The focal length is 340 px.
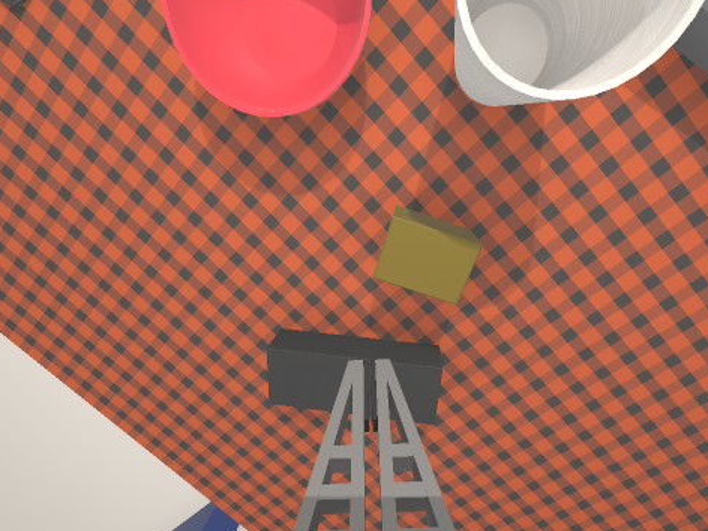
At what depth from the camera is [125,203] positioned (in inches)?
11.66

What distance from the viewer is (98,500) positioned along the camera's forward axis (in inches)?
61.59

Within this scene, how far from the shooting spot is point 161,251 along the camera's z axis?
0.304 meters

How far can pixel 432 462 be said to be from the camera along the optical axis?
32.7cm

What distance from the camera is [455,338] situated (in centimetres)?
28.5

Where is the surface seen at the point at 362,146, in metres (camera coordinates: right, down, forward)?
(0.006, -0.087, 0.253)

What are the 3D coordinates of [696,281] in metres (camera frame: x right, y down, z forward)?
(0.254, 0.012, 0.242)

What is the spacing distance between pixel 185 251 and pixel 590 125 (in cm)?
32.3

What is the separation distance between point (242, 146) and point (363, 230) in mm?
112

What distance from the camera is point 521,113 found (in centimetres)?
23.0

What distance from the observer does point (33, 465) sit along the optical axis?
1.557 metres

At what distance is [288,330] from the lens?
30.4 cm

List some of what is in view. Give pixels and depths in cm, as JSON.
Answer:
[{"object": "bowl", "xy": [267, 5], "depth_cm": 23.3}, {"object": "block", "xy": [428, 255], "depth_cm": 21.4}]
